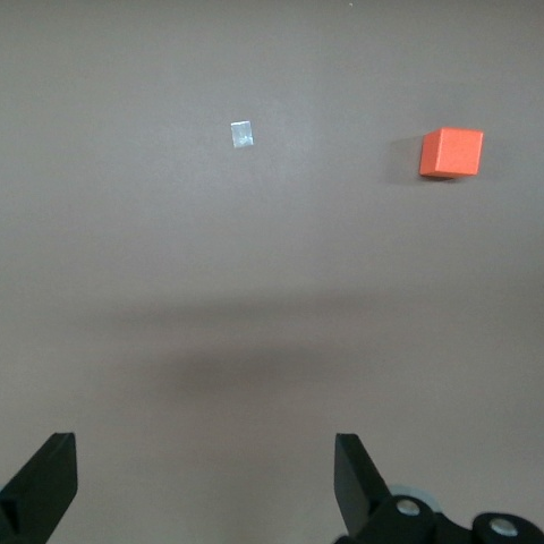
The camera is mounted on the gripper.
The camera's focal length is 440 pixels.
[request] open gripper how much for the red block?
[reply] 6.1 centimetres
